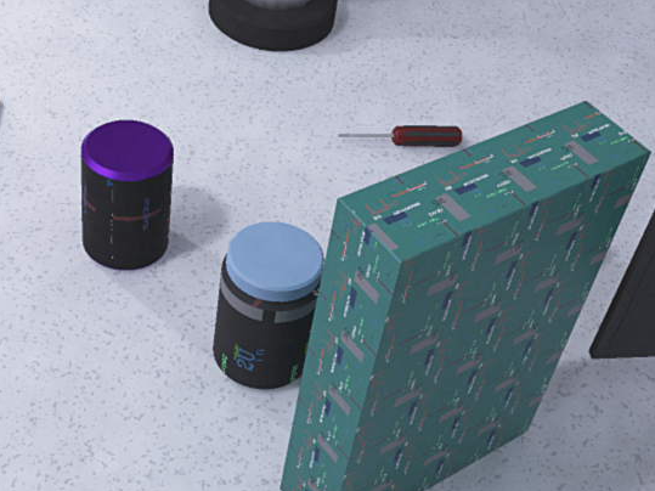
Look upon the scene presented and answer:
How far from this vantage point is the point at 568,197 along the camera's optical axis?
656 millimetres

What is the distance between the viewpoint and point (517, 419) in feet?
2.80

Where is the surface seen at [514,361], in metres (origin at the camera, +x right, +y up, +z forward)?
(0.128, -0.079, 0.773)

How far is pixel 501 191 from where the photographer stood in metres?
0.64

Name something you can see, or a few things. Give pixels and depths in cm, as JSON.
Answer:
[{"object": "screwdriver", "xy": [419, 135], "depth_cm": 110.5}, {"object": "jar", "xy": [266, 304], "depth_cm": 80.7}, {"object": "box", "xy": [451, 309], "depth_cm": 65.9}, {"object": "can", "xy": [125, 193], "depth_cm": 88.0}]

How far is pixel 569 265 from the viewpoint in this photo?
2.369 feet

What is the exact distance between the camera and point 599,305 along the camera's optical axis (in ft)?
3.27

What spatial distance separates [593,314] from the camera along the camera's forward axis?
988mm

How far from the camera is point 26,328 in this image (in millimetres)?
887

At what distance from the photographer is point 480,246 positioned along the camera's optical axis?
2.064 feet
